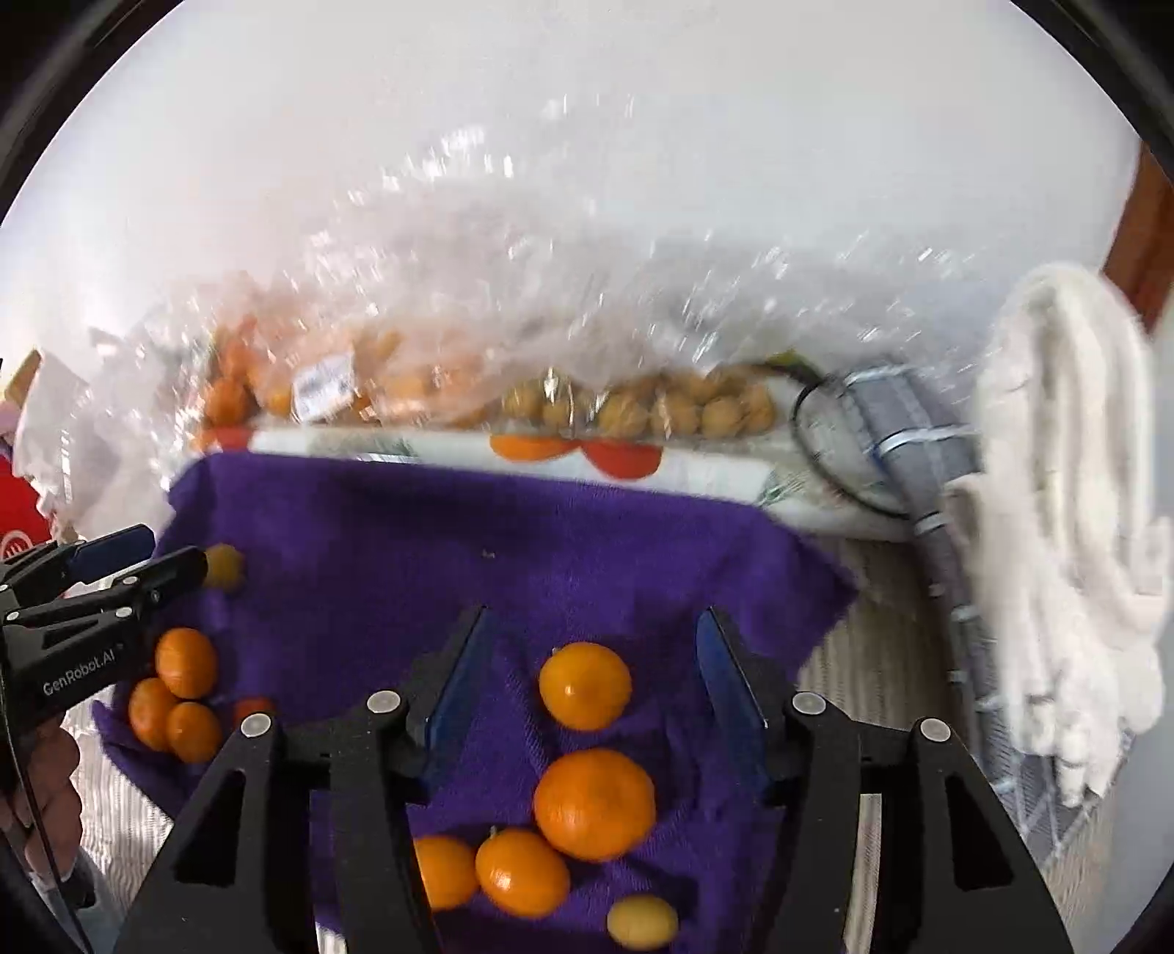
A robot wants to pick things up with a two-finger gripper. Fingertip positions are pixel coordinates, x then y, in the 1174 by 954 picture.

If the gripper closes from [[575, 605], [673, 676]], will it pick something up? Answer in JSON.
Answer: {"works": false, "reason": "slips"}

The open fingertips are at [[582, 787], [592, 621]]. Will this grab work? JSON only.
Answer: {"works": false, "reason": "blocked"}

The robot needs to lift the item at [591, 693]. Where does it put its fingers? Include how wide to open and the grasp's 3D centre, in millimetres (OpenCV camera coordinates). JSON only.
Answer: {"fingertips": [[530, 729], [643, 647]], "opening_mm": 55, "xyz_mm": [-3, 74, 165]}

